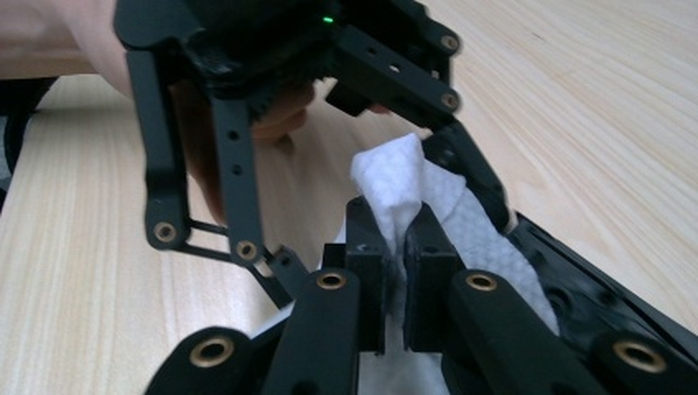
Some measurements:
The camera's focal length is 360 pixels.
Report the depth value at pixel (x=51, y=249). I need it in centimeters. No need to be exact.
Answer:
Its depth is about 17 cm.
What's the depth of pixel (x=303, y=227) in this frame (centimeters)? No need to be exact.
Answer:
Roughly 17 cm from the viewpoint.
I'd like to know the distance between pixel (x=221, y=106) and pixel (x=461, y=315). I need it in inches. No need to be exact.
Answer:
Estimated: 3 in.
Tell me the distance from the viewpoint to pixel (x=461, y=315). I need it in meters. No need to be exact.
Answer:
Maybe 0.06 m.
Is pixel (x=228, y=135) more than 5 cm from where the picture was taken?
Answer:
yes
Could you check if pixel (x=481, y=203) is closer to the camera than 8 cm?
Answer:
no
